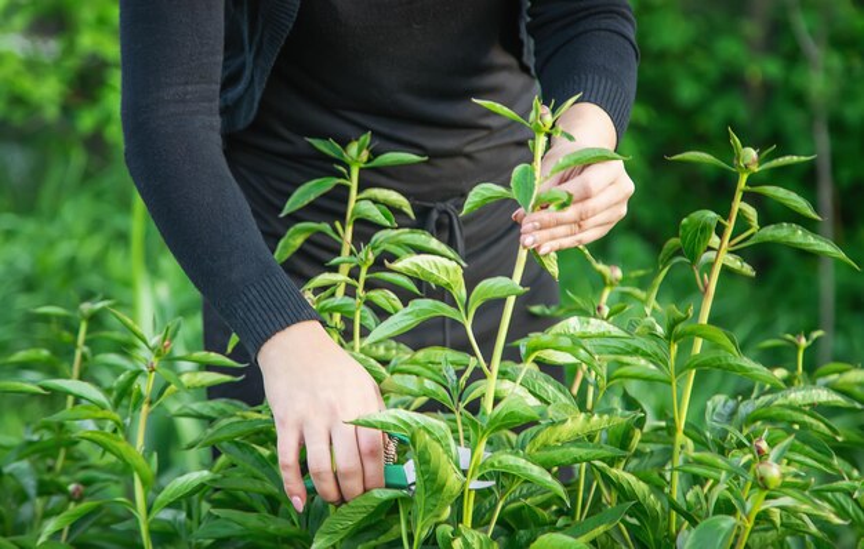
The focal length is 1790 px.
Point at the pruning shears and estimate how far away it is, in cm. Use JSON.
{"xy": [410, 469], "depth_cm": 151.3}
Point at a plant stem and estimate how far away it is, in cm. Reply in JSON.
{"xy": [703, 319], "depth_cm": 154.9}
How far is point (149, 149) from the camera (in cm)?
164.7
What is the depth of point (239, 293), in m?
1.595
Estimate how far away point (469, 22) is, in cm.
200.0
